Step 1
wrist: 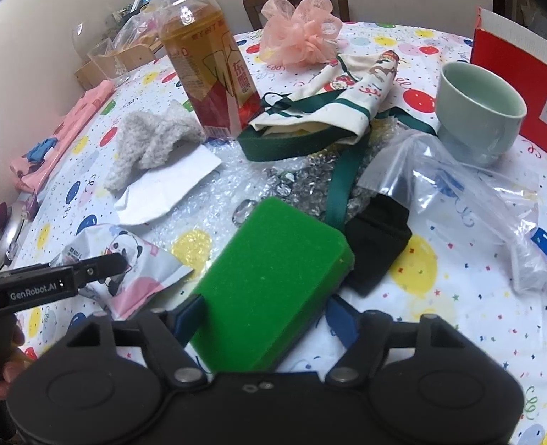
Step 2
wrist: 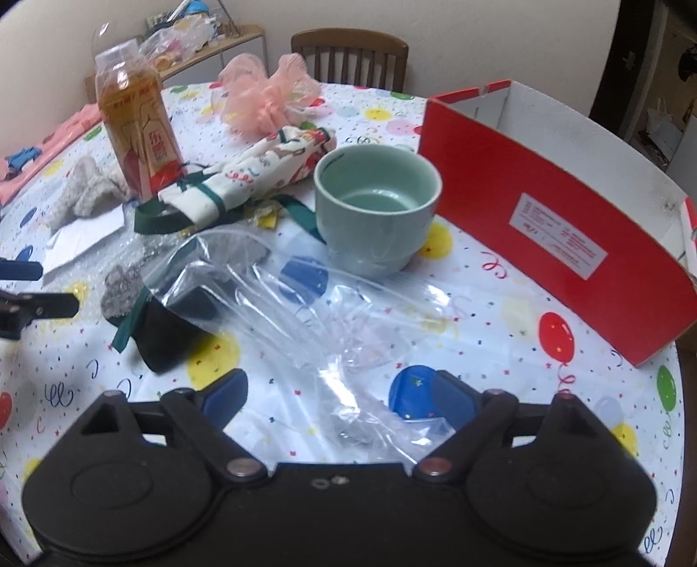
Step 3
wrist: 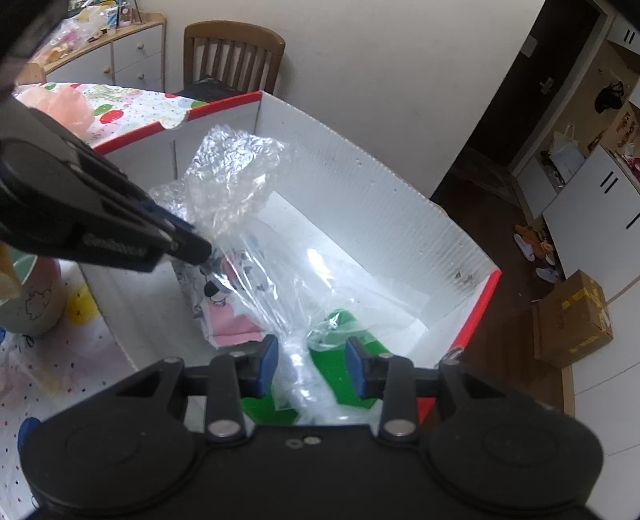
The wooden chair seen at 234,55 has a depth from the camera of 87.4 centimeters.
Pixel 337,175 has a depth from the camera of 25.8 centimeters.
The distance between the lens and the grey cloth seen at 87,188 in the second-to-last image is 27.1 centimeters.
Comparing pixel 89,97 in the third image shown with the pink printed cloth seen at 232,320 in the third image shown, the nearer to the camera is the pink printed cloth seen at 232,320 in the third image shown.
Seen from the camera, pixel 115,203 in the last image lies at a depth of 10.2 centimeters.
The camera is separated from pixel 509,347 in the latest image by 123.3 centimeters.
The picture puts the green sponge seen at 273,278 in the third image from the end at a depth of 15.7 centimeters.
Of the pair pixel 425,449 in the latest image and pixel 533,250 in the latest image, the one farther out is pixel 533,250 in the latest image.
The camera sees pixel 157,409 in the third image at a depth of 6.3 centimeters.
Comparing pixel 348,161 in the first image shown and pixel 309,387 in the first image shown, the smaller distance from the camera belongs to pixel 309,387 in the first image shown.
